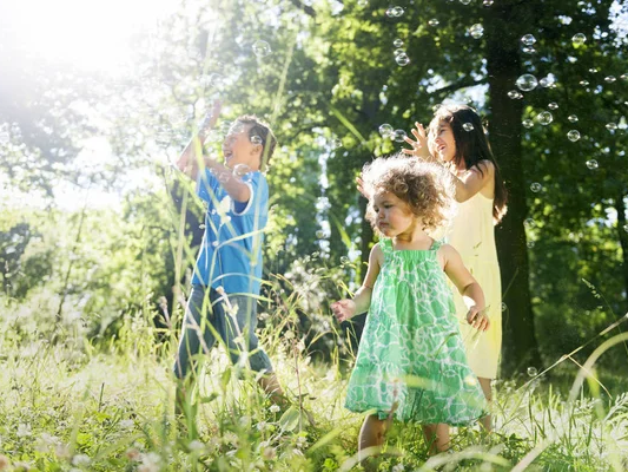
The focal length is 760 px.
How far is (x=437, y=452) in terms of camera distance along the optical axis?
3.09 metres

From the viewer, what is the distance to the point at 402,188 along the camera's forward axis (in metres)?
3.28

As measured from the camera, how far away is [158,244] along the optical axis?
2434 cm

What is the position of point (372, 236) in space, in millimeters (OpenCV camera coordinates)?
(973, 10, 12581)

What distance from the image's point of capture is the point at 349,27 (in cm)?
1330

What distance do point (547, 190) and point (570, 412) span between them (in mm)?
10554

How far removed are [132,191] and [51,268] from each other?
4.92 metres

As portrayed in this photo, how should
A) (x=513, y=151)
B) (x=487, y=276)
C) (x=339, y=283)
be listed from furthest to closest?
(x=513, y=151) > (x=487, y=276) > (x=339, y=283)

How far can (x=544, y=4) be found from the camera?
10459 mm

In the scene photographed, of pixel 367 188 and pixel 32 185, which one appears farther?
pixel 32 185

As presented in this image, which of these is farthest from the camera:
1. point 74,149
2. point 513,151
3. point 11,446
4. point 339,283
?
point 74,149

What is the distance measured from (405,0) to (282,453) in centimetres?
985

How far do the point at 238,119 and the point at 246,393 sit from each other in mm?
1834

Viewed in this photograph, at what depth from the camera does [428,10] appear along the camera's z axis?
11280 millimetres

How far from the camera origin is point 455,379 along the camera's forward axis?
3052 millimetres

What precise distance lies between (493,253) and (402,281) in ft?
5.15

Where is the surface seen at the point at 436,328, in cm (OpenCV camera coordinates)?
(51, 38, 314)

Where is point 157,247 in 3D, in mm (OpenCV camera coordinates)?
(-5005, 357, 24387)

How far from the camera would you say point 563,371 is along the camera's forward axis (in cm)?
1145

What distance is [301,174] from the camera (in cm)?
1925

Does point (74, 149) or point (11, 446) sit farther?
point (74, 149)

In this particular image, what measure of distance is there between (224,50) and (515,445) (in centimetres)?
1665

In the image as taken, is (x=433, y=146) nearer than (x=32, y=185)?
Yes
